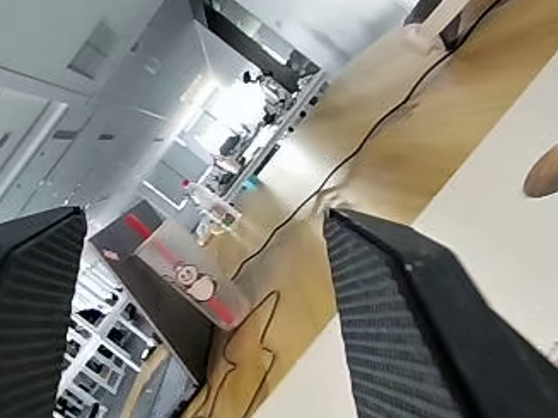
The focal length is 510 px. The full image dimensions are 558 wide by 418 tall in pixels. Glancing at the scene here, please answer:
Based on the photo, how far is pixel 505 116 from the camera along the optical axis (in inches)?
17.16

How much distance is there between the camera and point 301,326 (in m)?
0.514

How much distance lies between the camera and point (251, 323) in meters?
0.675

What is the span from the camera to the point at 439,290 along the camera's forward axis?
0.229ft

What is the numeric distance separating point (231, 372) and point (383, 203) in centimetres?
26.1

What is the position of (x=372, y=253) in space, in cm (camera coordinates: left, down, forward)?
(-1.4, 0.6, 7.8)

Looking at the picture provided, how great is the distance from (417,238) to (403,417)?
0.025 m

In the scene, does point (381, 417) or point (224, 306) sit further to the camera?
point (224, 306)

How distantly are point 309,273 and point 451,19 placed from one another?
1.197 feet

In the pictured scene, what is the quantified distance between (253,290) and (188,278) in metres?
0.143

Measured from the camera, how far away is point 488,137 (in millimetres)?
440

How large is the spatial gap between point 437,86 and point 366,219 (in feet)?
2.091

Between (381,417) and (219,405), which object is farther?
(219,405)

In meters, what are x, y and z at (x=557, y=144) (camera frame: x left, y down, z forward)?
(-0.171, -0.041, 0.345)

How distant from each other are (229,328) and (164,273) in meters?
0.115

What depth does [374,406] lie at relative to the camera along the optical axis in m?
0.083

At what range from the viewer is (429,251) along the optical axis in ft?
0.252

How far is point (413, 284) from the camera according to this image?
7.0 centimetres

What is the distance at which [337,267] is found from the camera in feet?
0.324

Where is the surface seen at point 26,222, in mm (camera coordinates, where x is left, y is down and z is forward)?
(42, 2, 82)
